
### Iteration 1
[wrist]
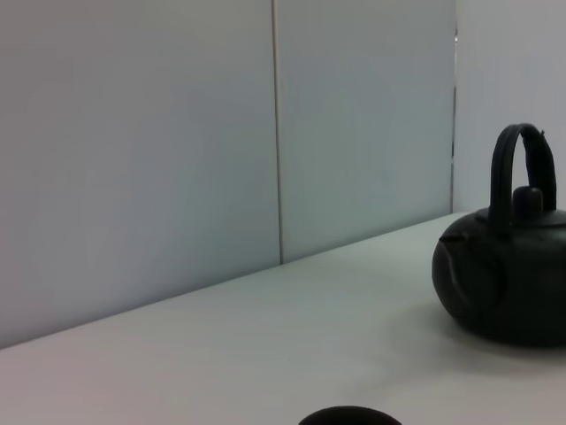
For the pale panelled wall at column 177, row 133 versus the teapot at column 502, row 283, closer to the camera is the teapot.
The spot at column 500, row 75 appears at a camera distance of eighty-two centimetres.
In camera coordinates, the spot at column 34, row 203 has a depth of forty-two centimetres.
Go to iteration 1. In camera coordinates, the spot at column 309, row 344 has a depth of forty centimetres.

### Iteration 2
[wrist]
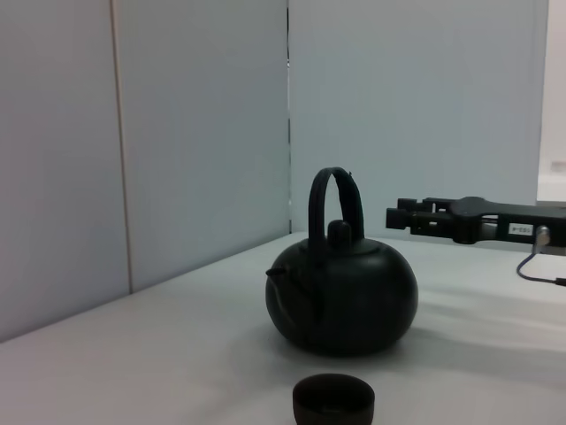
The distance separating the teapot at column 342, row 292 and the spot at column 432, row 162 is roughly fifty centimetres.
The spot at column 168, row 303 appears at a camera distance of sixty-one centimetres.
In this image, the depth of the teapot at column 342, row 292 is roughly forty-three centimetres.

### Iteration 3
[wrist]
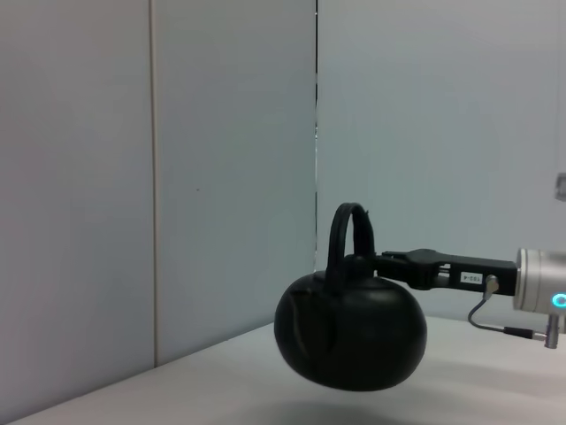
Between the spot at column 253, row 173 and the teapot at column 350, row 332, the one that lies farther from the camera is the spot at column 253, row 173.
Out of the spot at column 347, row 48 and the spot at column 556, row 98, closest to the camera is the spot at column 556, row 98.
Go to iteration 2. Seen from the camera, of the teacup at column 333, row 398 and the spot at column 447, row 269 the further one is the spot at column 447, row 269.
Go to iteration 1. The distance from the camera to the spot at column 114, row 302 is forty-eight centimetres.
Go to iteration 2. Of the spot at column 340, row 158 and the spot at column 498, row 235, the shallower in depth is the spot at column 498, row 235.
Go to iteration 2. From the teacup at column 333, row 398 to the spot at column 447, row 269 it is forty-one centimetres.
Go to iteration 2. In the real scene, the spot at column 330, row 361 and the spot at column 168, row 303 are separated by twenty-three centimetres, point to point.
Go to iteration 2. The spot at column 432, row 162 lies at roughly eighty-six centimetres from the camera.
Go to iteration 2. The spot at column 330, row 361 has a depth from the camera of forty-five centimetres.
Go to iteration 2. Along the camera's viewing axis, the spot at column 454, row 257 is seventy-eight centimetres out.
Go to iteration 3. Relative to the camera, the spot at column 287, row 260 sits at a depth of ninety centimetres.
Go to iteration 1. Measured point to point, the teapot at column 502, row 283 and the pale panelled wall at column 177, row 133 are thirty-one centimetres apart.
